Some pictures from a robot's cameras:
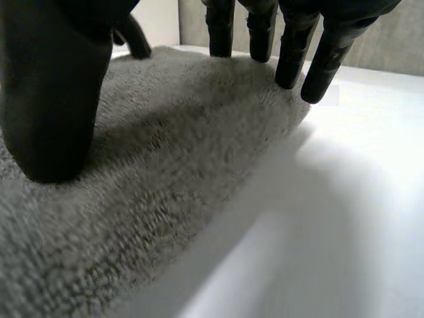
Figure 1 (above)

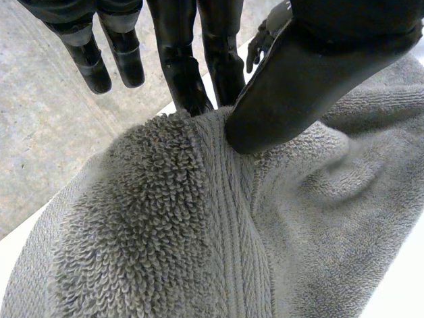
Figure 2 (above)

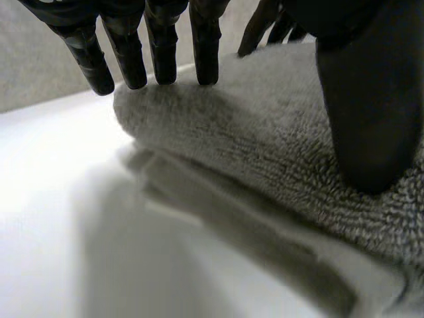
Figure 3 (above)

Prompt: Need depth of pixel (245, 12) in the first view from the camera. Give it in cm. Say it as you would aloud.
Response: seventy centimetres

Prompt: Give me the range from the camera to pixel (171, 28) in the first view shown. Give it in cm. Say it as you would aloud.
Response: eighty-five centimetres

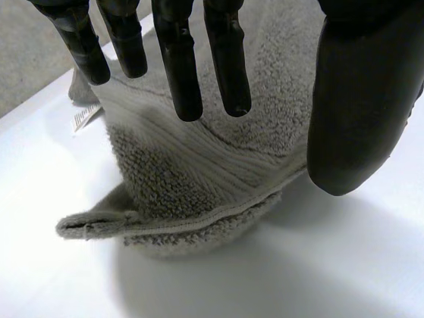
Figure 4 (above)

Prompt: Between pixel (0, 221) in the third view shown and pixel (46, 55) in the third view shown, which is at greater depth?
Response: pixel (46, 55) in the third view shown

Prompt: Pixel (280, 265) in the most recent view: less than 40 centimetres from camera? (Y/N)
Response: Y

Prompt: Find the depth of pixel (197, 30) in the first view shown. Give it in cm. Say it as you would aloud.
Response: eighty-four centimetres

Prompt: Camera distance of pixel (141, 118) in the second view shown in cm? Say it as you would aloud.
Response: seventy-six centimetres

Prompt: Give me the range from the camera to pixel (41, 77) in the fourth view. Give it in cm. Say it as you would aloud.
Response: sixty-one centimetres

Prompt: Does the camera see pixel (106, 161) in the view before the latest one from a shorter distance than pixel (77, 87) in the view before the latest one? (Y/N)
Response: Y

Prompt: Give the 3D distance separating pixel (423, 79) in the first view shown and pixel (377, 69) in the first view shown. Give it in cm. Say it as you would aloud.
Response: nine centimetres

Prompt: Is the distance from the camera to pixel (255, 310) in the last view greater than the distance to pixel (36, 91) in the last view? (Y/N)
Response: N

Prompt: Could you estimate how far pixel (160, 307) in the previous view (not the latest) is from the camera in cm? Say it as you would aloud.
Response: seventeen centimetres

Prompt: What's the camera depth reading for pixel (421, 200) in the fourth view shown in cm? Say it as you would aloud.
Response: twenty-four centimetres

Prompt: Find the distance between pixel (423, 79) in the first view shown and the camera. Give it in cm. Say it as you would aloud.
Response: forty-eight centimetres

